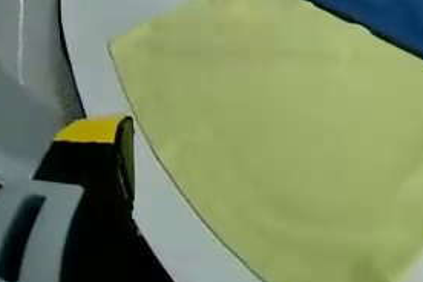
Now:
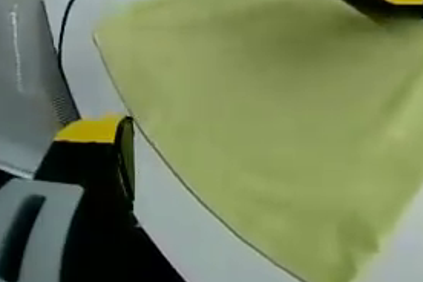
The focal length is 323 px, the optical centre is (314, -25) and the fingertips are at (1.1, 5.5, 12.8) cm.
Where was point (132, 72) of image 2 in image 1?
[148, 92]
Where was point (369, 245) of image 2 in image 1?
out of view
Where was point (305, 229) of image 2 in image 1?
[318, 269]
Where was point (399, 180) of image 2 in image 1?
[413, 229]
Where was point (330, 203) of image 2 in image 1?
[344, 247]
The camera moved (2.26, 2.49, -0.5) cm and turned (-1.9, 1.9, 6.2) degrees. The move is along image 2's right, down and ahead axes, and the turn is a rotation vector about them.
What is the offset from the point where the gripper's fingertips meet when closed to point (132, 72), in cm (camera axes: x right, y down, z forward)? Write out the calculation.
Same point in image 1: (148, 92)
Lens distortion: too large to triangulate
Depth ≈ 26.6 cm
Right of the camera ≈ -17.5 cm
Down from the camera ≈ 9.4 cm
From the fingertips = (right, down, depth) − fingertips = (-17.5, 9.4, 26.6) − (1.1, 5.5, 12.8) = (-18.6, 3.9, 13.8) cm
Between the fingers? no
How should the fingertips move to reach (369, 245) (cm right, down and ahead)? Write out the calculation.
Same point in image 1: out of view, so can't triangulate
Depth ≈ 13.5 cm
Right of the camera ≈ 3.2 cm
Down from the camera ≈ 15.5 cm
From the fingertips = (right, down, depth) − fingertips = (3.2, 15.5, 13.5) − (1.1, 5.5, 12.8) = (2.1, 10.0, 0.7) cm
Between the fingers? no
